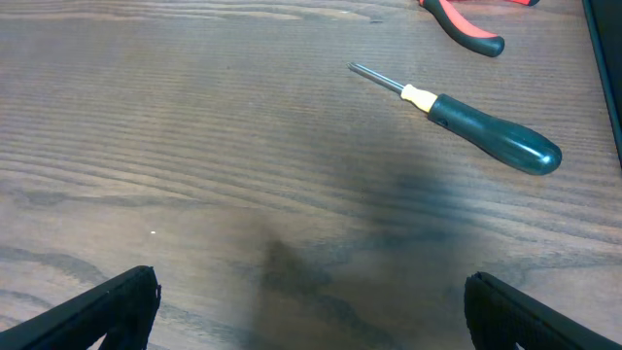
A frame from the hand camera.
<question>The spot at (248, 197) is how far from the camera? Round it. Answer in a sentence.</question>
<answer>The depth is 20 centimetres.</answer>
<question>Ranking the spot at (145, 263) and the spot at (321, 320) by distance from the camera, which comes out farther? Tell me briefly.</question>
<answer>the spot at (145, 263)</answer>
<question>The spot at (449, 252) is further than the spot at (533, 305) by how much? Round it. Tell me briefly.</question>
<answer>About 10 centimetres.</answer>
